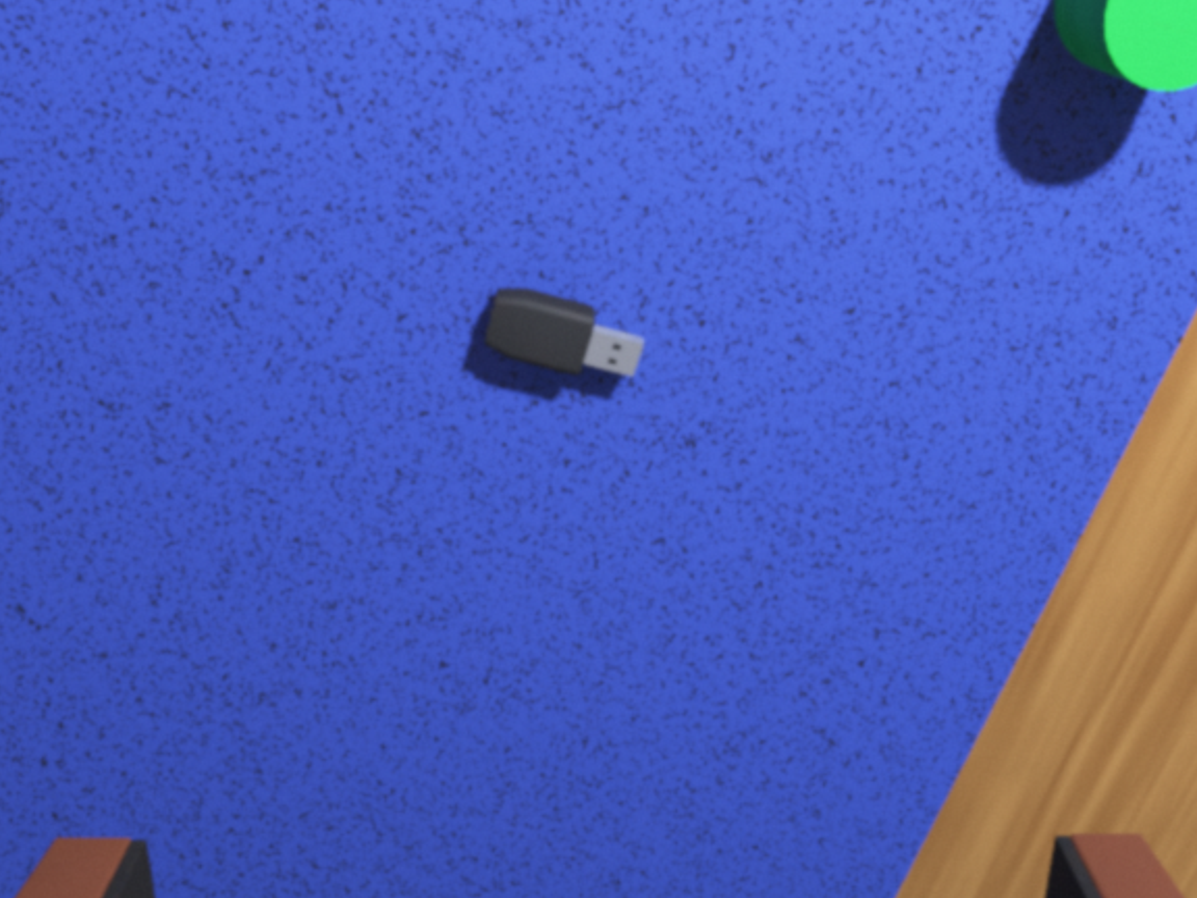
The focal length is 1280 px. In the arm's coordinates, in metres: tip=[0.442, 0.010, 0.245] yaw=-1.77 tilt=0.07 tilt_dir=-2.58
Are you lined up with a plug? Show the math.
Plug: pixel (557, 333)
Where the gripper would land: (570, 374)
Error right in the image ≈ -0.003 m
Error up in the image ≈ 0.010 m
Image right, in the arm's axes = (cos(yaw), sin(yaw)) = (cos(-1.77), sin(-1.77)) = (-0.198, -0.980)
Image up, in the arm's axes = (-sin(yaw), cos(yaw)) = (0.980, -0.198)
Move = error right · image right + error up · image up = -0.003 · (-0.198, -0.980) + 0.010 · (0.980, -0.198) = (0.010, 0.001) m
New position = tip + move = (0.442, 0.010) + (0.010, 0.001) = (0.452, 0.011) m
Length of the move = √(0.010² + 0.001²) = 0.010 m
Lined up (within 0.02 m)? 0.010 < 0.02, so yes
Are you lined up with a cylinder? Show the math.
Cylinder: pixel (1156, 5)
Where the gripper would land: (570, 374)
Error right in the image ≈ 0.111 m
Error up in the image ≈ 0.081 m
Image right, in the arm's axes = (cos(yaw), sin(yaw)) = (cos(-1.77), sin(-1.77)) = (-0.198, -0.980)
Image up, in the arm's axes = (-sin(yaw), cos(yaw)) = (0.980, -0.198)
Move = error right · image right + error up · image up = 0.111 · (-0.198, -0.980) + 0.081 · (0.980, -0.198) = (0.057, -0.125) m
New position = tip + move = (0.442, 0.010) + (0.057, -0.125) = (0.499, -0.115) m
Length of the move = √(0.057² + (-0.125)²) = 0.137 m
Lined up (within 0.02 m)? 0.137 ≥ 0.02, so no
